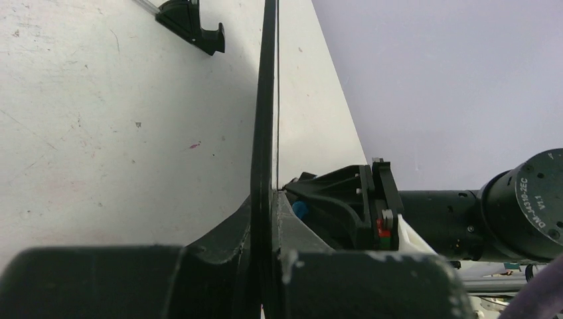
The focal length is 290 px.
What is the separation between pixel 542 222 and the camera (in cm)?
14.8

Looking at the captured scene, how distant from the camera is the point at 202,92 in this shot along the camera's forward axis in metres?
0.295

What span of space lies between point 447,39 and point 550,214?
58.3 cm

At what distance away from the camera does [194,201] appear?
253 mm

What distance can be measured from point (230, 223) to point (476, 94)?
69.1 cm

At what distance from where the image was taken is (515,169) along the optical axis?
0.559 ft

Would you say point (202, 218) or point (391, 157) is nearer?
point (202, 218)

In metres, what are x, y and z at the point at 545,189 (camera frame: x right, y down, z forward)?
(0.142, 0.014, 0.152)

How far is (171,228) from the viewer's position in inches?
8.98

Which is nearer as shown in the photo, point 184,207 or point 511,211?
point 511,211

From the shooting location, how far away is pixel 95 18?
0.218 metres

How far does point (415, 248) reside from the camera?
0.174m

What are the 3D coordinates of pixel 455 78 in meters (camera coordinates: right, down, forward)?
(0.382, -0.183, 0.617)

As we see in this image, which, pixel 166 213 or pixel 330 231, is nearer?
pixel 166 213

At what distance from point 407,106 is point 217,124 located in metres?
0.533

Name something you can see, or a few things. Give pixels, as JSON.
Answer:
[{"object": "board", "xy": [267, 100]}]

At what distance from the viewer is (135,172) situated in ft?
0.705

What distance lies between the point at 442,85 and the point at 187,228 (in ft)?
2.068
